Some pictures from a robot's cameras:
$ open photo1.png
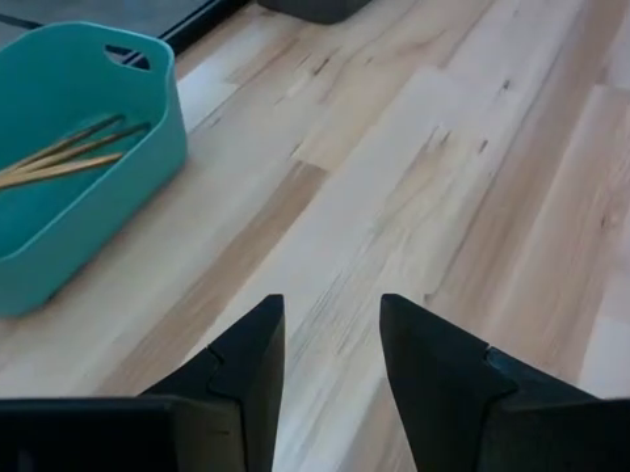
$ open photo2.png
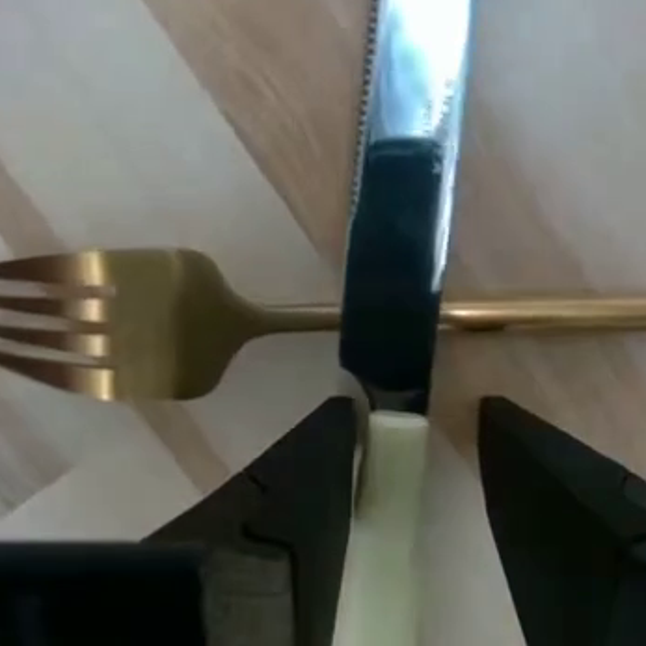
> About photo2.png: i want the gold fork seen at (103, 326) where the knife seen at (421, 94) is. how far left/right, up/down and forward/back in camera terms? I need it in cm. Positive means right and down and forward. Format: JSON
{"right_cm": 4.9, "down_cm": -3.4, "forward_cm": -0.5}
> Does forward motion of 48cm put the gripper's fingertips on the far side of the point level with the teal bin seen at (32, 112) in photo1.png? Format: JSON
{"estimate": true}
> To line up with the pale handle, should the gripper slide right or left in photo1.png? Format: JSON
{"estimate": "left"}
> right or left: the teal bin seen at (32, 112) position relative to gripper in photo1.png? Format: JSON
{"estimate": "left"}
